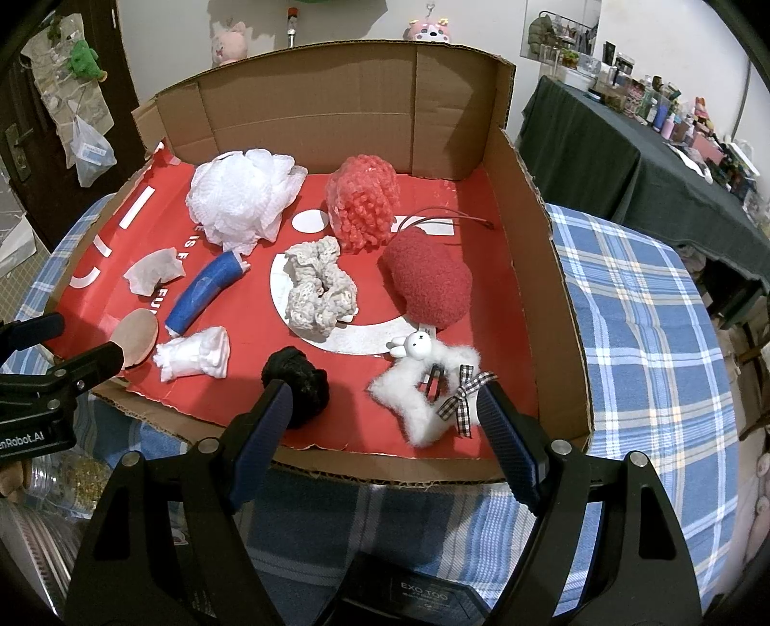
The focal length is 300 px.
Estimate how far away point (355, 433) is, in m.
0.145
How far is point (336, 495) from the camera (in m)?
0.127
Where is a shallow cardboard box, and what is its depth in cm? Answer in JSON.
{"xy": [429, 107], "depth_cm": 21.3}
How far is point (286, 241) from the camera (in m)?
0.225
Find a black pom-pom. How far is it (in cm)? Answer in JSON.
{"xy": [289, 366], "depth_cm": 13.9}
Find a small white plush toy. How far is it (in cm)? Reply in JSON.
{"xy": [415, 346], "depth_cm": 15.5}
